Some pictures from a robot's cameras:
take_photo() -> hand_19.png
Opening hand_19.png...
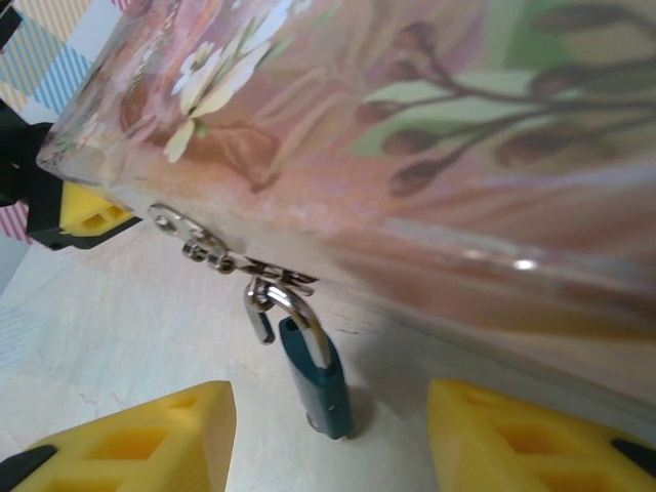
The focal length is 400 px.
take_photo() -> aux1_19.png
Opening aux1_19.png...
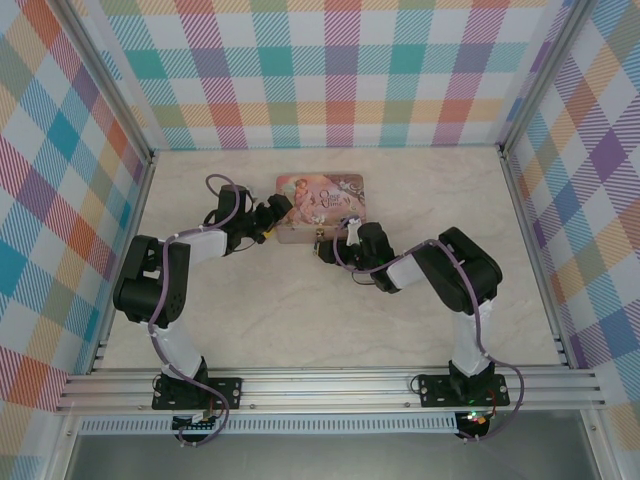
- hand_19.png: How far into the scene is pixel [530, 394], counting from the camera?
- About 0.095 m.
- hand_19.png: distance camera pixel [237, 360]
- About 0.165 m.
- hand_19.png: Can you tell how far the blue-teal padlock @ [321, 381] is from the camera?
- About 0.096 m.
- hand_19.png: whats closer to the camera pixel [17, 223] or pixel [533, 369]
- Pixel [533, 369].
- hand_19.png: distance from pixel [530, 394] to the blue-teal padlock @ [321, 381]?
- About 0.050 m.
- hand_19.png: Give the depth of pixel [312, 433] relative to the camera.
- About 0.128 m.
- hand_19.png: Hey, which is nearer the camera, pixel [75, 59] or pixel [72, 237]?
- Pixel [72, 237].
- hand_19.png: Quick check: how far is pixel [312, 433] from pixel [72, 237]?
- About 0.147 m.
